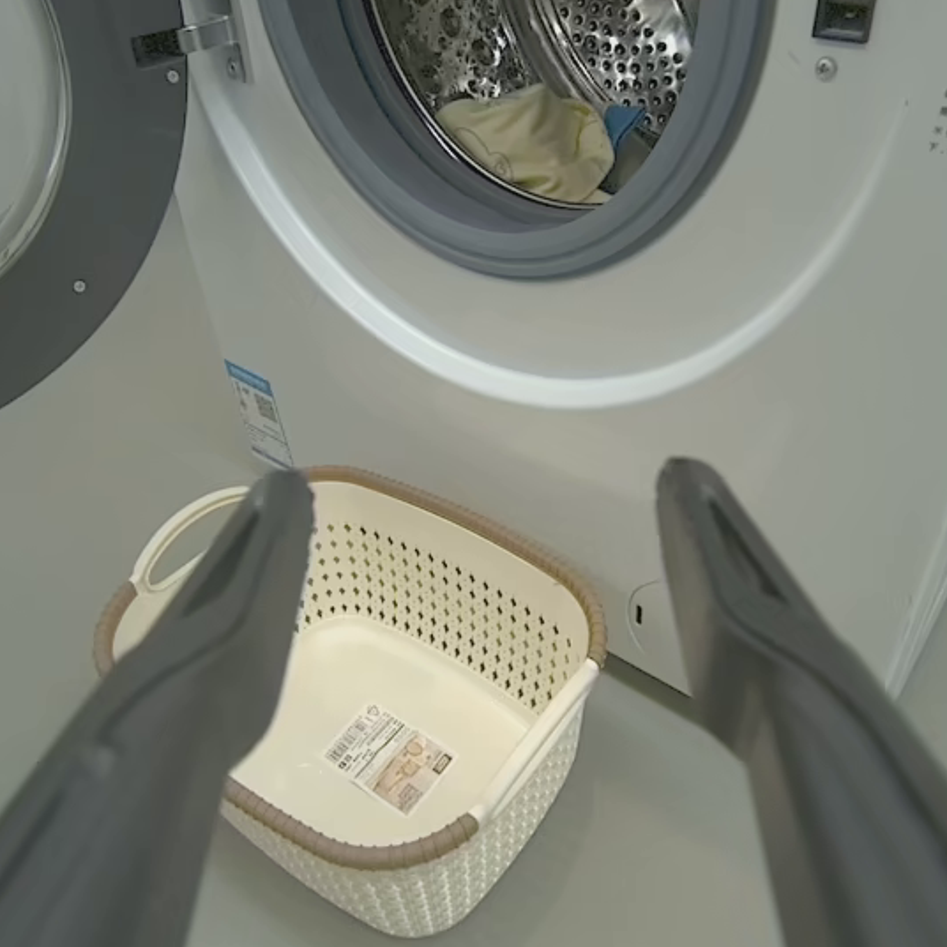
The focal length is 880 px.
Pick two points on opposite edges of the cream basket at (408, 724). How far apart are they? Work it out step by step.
Actual size ~ 25.0 cm
Endpoints: (353, 916), (471, 512)
Size in the image = sqrt((471 - 353)**2 + (916 - 512)**2) = 421 px
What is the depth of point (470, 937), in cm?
50.8
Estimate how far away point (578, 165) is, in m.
0.647
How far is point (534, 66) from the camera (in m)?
0.700
